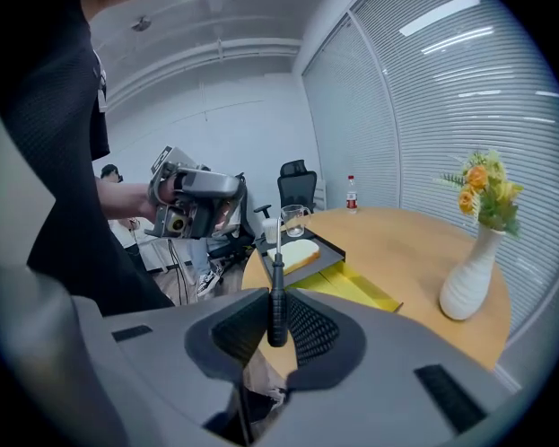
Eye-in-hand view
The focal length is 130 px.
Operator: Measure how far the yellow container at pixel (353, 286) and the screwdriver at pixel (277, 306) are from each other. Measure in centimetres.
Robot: I get 29.2 centimetres.
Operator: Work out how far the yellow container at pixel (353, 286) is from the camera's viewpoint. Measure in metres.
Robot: Maybe 0.303 metres.
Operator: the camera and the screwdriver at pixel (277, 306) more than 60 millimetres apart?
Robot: Yes.
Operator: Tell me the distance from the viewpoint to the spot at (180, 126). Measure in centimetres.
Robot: About 137.0 centimetres.
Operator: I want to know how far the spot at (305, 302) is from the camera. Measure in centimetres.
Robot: It's about 8.2 centimetres away.
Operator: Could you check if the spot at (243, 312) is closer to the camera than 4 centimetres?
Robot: No.
